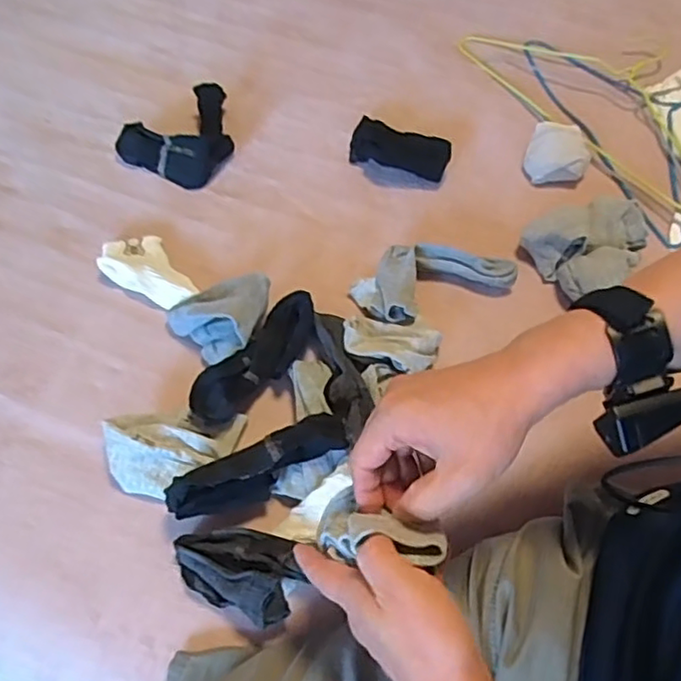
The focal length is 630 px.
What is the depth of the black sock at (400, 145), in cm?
79.1
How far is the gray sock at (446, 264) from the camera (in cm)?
68.4
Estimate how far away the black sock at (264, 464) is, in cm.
55.2
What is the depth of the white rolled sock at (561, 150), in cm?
79.7
